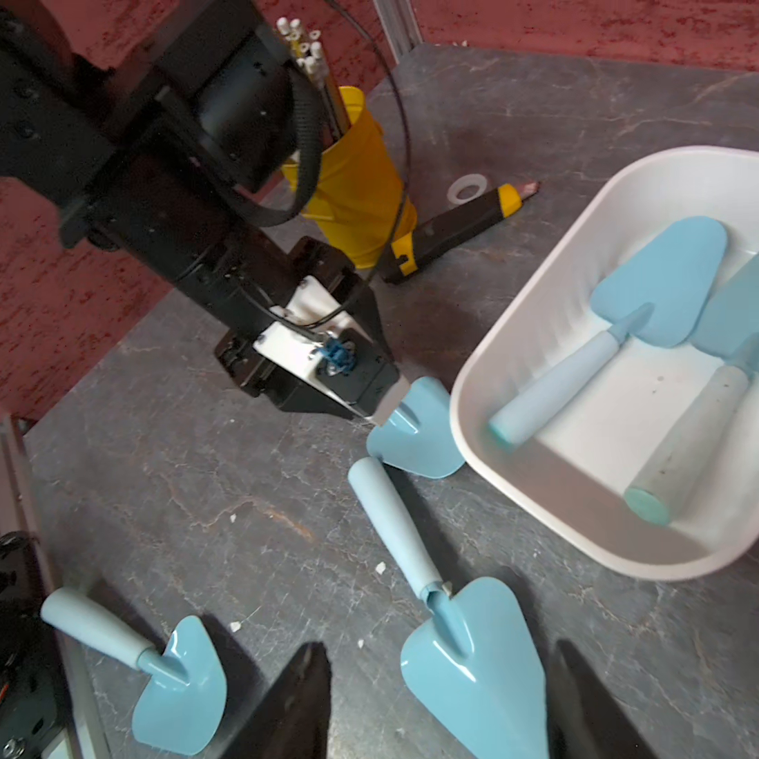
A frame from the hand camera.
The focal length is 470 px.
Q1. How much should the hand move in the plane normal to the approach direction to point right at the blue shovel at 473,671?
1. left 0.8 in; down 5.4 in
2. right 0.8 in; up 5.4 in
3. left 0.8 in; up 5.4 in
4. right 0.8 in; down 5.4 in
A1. 4.

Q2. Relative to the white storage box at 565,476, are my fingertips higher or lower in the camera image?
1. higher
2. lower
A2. 2.

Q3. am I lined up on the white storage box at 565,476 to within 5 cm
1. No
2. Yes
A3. 1.

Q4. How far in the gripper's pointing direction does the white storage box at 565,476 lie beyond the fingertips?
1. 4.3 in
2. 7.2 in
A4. 2.

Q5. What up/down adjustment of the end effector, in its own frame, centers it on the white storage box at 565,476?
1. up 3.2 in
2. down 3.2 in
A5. 2.

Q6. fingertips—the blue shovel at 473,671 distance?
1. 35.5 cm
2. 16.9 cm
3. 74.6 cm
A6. 2.

